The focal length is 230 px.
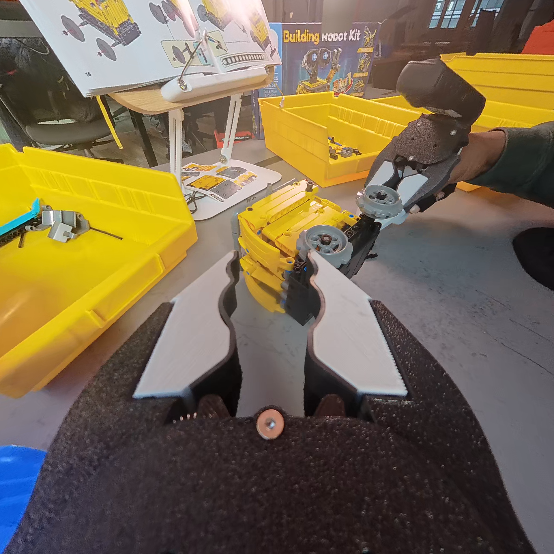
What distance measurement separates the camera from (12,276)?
271 mm

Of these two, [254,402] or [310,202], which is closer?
[254,402]

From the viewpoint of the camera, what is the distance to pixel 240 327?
9.16 inches

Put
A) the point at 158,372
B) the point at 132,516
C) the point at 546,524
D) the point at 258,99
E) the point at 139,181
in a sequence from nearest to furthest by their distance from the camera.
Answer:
1. the point at 132,516
2. the point at 158,372
3. the point at 546,524
4. the point at 139,181
5. the point at 258,99

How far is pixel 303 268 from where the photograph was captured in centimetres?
17.3

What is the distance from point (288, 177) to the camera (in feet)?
1.571

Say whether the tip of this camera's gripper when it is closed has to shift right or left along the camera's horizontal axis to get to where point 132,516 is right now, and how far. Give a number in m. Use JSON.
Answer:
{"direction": "left", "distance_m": 0.025}

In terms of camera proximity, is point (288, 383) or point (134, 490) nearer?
point (134, 490)

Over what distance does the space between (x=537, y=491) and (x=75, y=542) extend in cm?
24.4

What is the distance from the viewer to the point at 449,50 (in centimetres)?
321.2

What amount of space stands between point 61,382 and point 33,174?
0.314m

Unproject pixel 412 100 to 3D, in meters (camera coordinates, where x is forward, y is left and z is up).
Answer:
(0.231, -0.135, 0.175)

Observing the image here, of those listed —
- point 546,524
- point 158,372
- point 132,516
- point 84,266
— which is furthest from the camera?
point 84,266

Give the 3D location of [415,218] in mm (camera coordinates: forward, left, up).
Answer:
(370, -220, 93)

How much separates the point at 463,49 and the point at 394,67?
5.298 feet

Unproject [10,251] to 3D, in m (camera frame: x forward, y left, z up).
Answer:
(0.302, 0.346, 0.033)

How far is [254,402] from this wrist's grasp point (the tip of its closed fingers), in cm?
12.0

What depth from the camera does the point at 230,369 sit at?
0.070 meters

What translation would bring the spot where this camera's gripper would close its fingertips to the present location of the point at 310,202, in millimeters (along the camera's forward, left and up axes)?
(80, -34, 60)

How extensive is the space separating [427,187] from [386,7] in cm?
385.6

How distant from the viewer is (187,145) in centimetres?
224.4

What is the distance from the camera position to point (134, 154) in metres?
2.516

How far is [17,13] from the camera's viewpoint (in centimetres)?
96.3

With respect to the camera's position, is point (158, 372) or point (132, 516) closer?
point (132, 516)

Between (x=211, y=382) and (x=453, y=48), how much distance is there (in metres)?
5.112

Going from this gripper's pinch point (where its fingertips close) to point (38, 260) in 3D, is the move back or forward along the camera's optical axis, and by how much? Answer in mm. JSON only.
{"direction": "forward", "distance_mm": 139}

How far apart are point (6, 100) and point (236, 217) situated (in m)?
2.384
